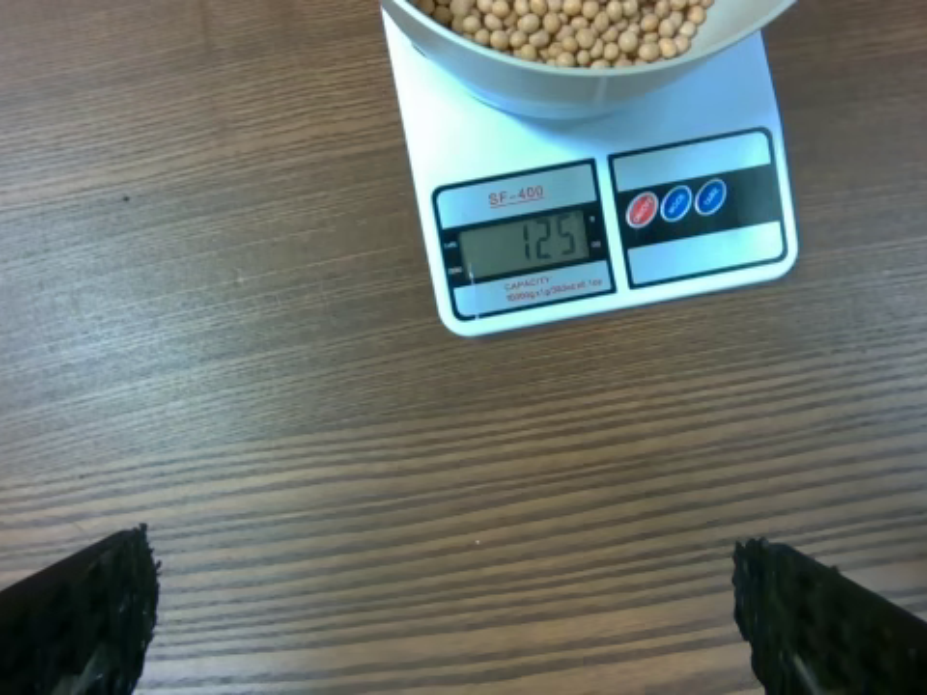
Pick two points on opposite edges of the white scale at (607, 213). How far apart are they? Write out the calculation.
Real span ≈ 15.1 cm
Edges: (415, 179), (777, 112)
Span in the image = √((777 - 415)² + (179 - 112)²) = 368 px
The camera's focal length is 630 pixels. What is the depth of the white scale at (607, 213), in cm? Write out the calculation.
Depth = focal length × real span / span in the image = 630 × 15.1 / 368 = 25.9 cm
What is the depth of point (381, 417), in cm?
27.4
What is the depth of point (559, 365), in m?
0.274
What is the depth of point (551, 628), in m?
0.270
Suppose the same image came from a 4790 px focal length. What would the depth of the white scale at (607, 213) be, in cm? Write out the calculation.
Depth = focal length × real span / span in the image = 4790 × 15.1 / 368 = 196.5 cm
